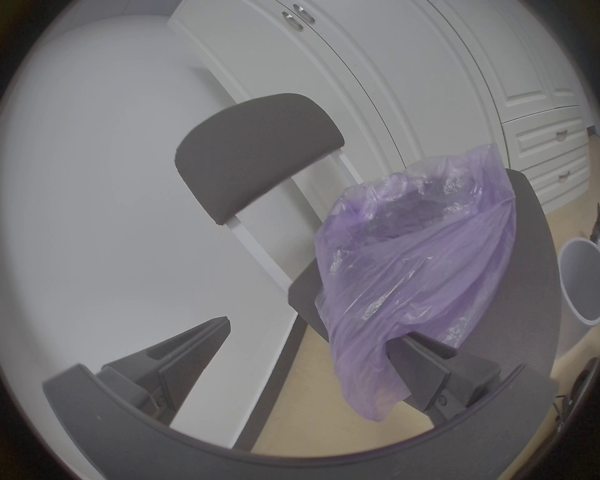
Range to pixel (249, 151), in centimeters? 27.6
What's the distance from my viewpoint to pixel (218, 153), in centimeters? 25.2
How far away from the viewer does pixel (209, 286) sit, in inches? 19.2
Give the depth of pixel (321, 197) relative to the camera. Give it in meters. 0.648
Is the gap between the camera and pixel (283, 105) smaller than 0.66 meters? Yes
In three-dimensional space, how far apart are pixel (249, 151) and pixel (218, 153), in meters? 0.058
